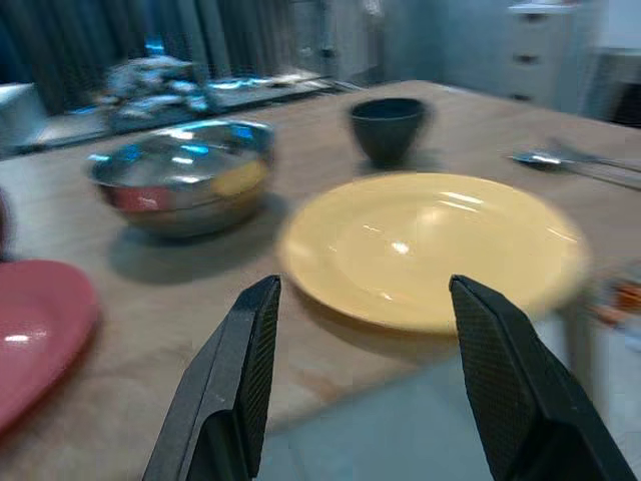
point (31,371) distance from lens (cm)	24.6
point (151,365) z-depth (cm)	24.1
closest between point (564,273) and point (366,151)	point (564,273)
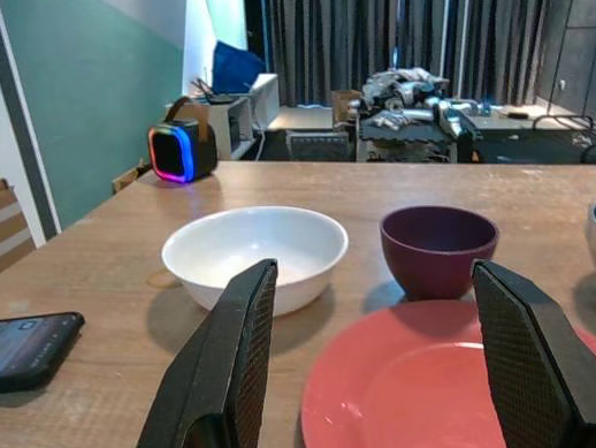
point (490,327) distance from lens (cm)	9.6
point (562,321) z-depth (cm)	7.7
closest between point (450,200) and point (343,302)	point (343,302)
